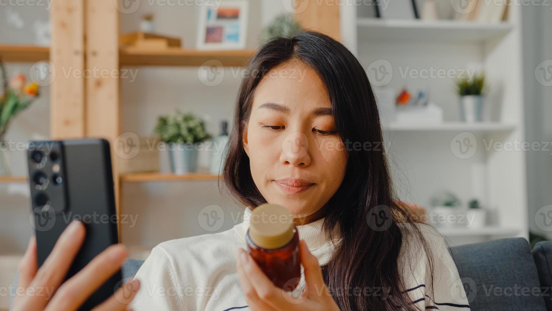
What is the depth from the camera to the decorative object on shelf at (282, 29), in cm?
203.1
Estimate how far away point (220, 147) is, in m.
2.043
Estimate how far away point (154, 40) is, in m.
2.053
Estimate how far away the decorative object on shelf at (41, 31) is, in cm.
225.0
